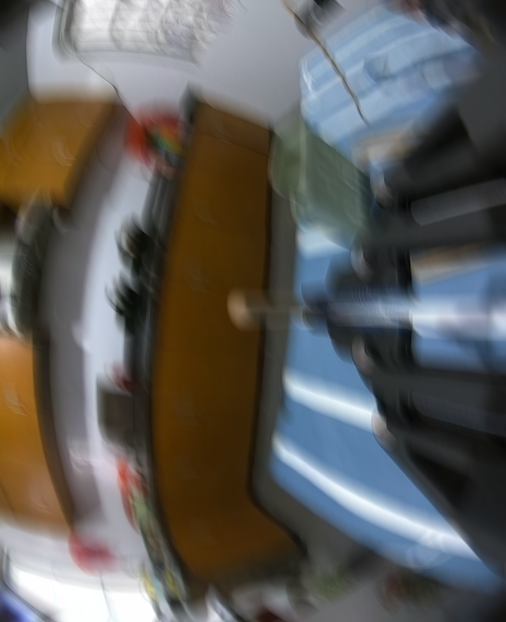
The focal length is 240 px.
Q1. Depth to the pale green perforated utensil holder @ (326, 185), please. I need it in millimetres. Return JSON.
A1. {"value_mm": 256}

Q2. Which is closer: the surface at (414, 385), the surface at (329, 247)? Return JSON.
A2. {"value": "surface at (414, 385)"}

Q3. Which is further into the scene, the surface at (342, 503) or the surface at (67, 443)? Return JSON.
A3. {"value": "surface at (67, 443)"}

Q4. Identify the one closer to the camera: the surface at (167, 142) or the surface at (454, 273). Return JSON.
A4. {"value": "surface at (454, 273)"}

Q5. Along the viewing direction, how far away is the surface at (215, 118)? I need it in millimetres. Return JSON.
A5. {"value_mm": 1448}

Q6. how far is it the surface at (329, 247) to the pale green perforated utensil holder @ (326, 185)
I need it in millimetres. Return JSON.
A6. {"value_mm": 141}

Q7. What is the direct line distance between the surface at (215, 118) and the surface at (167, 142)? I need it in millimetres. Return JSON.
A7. {"value_mm": 451}

